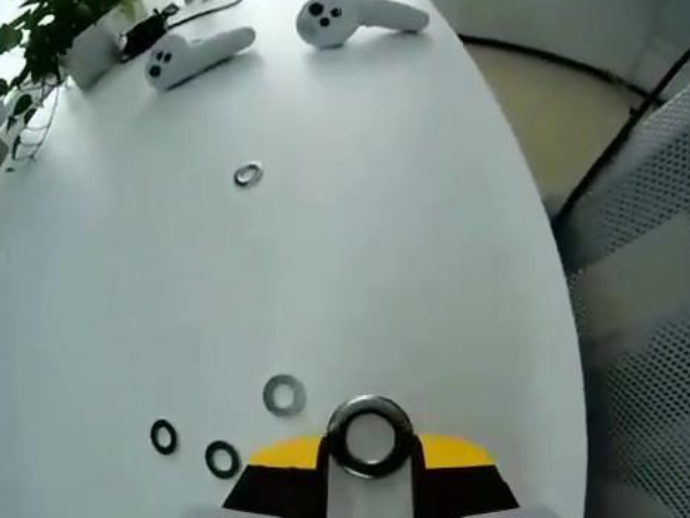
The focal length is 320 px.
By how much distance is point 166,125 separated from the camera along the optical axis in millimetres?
246

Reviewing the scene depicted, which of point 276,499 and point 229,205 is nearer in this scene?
point 276,499

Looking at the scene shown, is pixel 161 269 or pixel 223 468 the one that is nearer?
pixel 223 468

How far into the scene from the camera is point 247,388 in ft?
0.443

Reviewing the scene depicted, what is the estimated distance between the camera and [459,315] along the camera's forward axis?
0.139 meters

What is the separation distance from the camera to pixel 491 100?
208 mm

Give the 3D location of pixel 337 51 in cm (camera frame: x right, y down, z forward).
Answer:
(-1.1, -20.8, 26.3)

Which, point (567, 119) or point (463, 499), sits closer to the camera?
point (463, 499)

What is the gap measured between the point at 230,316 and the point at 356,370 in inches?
2.75

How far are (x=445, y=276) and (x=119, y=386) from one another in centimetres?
19.7

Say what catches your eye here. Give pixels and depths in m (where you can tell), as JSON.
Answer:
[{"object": "bright metal ring", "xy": [370, 435]}, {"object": "potted plant", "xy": [70, 5]}, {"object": "white table", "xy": [359, 233], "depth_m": 0.164}]

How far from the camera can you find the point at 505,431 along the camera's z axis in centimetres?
11.2

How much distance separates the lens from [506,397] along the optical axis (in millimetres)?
119

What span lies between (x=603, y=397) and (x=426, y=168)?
0.555ft

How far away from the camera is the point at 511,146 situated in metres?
0.184

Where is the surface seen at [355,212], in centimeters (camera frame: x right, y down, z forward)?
(0.6, -2.5, 17.0)

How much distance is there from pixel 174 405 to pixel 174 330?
4.1cm

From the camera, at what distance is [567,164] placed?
107.2 cm
